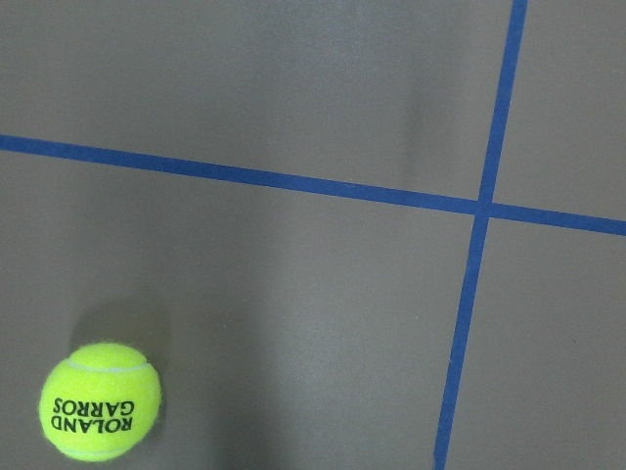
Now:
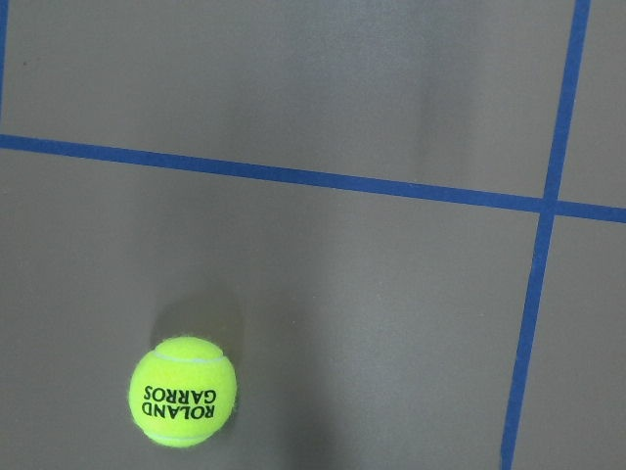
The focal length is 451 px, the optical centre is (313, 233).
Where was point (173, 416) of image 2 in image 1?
[85, 430]
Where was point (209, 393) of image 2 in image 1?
[126, 404]
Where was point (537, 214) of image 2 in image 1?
[472, 216]
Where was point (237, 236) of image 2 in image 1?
[163, 235]
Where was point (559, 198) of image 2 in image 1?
[494, 200]
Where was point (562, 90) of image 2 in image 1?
[499, 91]
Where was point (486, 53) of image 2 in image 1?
[424, 50]
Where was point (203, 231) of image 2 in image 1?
[127, 229]
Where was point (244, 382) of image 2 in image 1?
[171, 389]
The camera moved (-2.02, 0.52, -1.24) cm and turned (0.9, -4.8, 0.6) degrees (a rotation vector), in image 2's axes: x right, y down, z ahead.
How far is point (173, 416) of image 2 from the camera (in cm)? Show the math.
In image 1: (85, 430)
Lens distortion: small
Corrected for the turn = (85, 430) rotated by (-0.9, 4.8, -0.6) degrees = (131, 433)
Parallax in x = 131 - 173 = -42 px
Pixels from centre = 131 - 313 = -182 px
Depth = (focal length · move right - pixels from centre · move ahead) / parallax = (451 · (-2.02) - (-182) · (-1.24)) / (-42) = (-911.02 - 225.68) / (-42) = -1136.7 / (-42) = 27.1 cm
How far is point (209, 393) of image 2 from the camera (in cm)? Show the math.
In image 1: (126, 404)
Lens distortion: small
Corrected for the turn = (126, 404) rotated by (-0.9, 4.8, -0.6) degrees = (170, 409)
Parallax in x = 170 - 209 = -39 px
Pixels from centre = 170 - 313 = -143 px
Depth = (focal length · move right - pixels from centre · move ahead) / parallax = (451 · (-2.02) - (-143) · (-1.24)) / (-39) = (-911.02 - 177.32) / (-39) = -1088.34 / (-39) = 27.9 cm
